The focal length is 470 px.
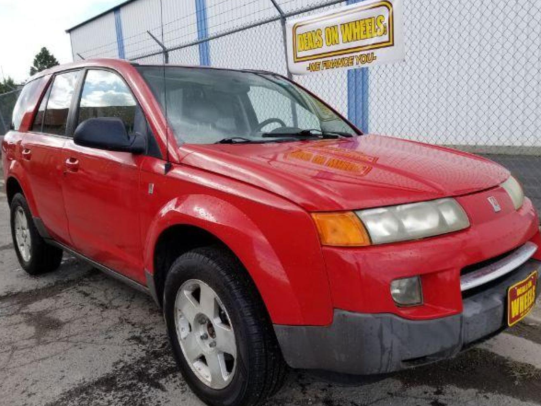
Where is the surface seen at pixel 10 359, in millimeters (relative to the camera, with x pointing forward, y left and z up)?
(2703, 1491, -895)

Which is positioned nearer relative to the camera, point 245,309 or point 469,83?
point 245,309

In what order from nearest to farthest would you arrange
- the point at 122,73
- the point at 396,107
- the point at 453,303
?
the point at 453,303 → the point at 122,73 → the point at 396,107

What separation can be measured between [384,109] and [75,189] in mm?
10237

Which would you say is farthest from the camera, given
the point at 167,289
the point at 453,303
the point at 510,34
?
the point at 510,34

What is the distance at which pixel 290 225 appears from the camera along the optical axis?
169 cm

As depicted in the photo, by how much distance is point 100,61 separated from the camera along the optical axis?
3.00 m

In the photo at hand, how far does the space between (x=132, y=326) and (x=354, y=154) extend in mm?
1834

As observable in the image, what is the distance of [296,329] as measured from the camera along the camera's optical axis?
5.61ft

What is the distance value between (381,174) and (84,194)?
6.07 feet

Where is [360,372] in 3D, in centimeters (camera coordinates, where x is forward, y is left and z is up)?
(163, -32, -59)

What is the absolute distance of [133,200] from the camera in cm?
246

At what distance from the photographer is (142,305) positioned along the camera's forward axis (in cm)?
337

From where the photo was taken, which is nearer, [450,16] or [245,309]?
[245,309]

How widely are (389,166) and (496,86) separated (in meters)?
9.88

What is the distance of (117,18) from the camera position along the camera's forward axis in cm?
2059

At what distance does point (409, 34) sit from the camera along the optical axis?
36.3ft

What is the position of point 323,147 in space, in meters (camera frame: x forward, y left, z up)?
(2.41, -0.27, 0.28)

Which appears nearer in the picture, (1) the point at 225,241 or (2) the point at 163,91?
(1) the point at 225,241

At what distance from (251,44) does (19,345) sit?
460 inches

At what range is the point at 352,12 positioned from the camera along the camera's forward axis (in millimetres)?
5020

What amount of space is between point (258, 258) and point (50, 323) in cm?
208

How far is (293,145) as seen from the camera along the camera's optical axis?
2442mm
